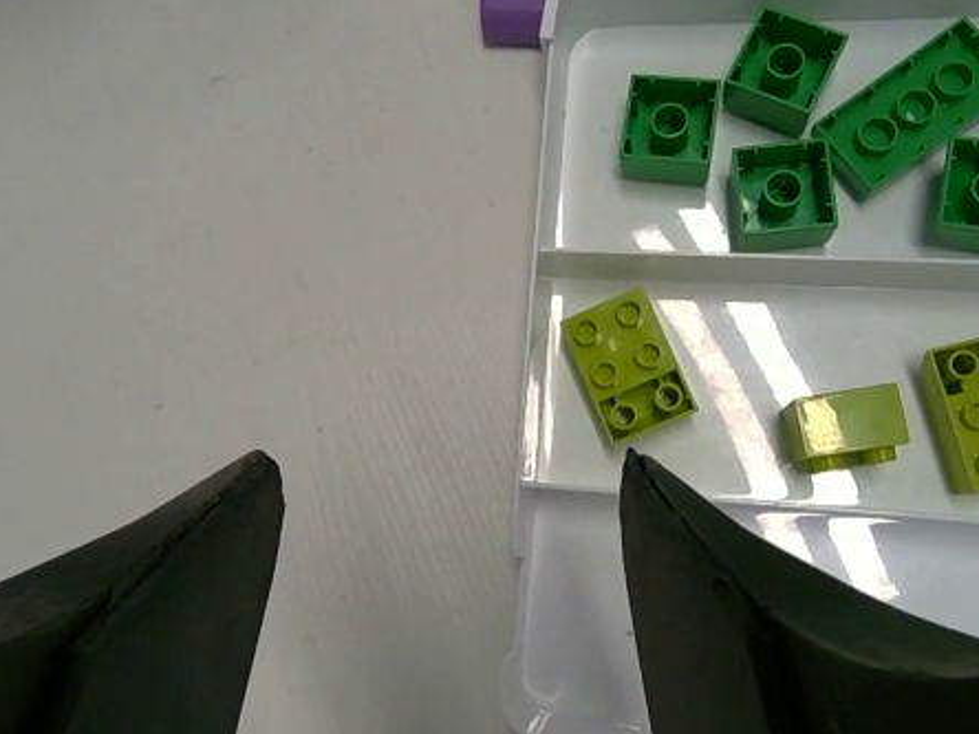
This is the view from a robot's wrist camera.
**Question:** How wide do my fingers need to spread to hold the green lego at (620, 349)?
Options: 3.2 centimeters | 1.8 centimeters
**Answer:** 3.2 centimeters

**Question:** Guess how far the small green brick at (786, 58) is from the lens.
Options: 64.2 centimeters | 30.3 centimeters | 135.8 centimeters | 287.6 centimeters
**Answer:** 30.3 centimeters

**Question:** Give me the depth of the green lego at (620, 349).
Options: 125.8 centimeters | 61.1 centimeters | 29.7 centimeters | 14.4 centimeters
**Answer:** 29.7 centimeters

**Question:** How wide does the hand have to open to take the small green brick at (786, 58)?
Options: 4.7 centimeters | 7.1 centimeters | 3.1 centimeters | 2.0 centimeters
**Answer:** 3.1 centimeters

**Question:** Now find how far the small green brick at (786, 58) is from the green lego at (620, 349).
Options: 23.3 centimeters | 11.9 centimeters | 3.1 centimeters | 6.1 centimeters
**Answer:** 11.9 centimeters

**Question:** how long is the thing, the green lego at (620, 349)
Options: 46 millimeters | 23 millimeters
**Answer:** 46 millimeters

